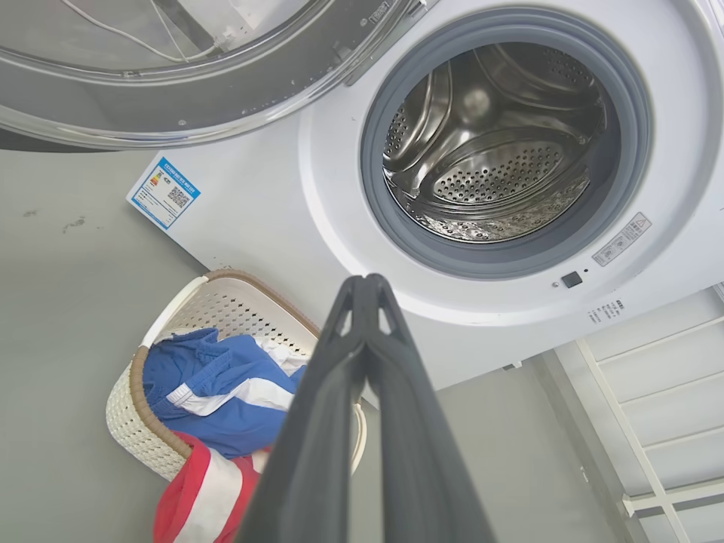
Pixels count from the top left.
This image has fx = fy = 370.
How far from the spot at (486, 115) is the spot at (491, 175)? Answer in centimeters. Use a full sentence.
Taking depth into account, the spot at (491, 175) and the spot at (486, 115) are 13.4 cm apart.

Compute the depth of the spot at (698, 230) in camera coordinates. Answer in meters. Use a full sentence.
From where the picture was taken, the spot at (698, 230) is about 0.419 m away.

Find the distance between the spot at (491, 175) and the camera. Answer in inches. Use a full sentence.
From the viewpoint of this photo, the spot at (491, 175) is 32.6 in away.

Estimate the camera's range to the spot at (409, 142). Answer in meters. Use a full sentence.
Seen from the camera, the spot at (409, 142) lies at a depth of 0.816 m.

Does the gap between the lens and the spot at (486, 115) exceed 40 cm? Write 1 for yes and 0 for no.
1

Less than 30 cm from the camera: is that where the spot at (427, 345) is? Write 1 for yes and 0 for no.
0

